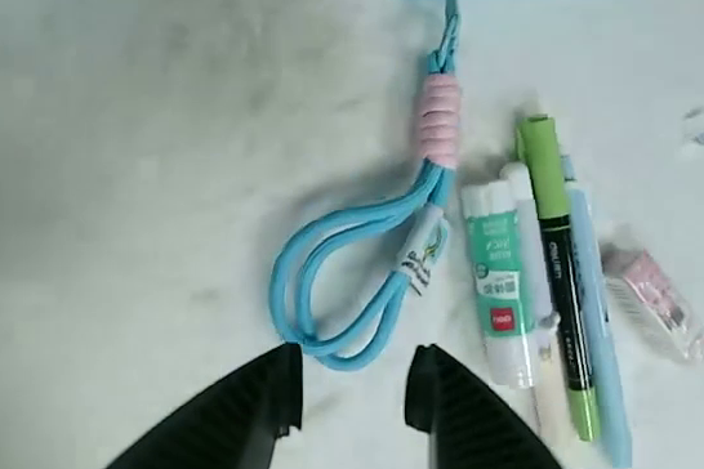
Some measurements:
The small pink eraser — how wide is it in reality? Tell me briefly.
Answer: Roughly 0.024 m.
